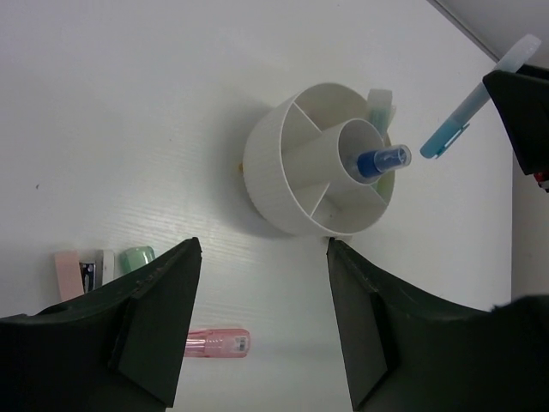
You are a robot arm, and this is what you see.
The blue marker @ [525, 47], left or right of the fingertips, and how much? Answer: right 0.184 meters
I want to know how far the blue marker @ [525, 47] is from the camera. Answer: roughly 0.236 meters
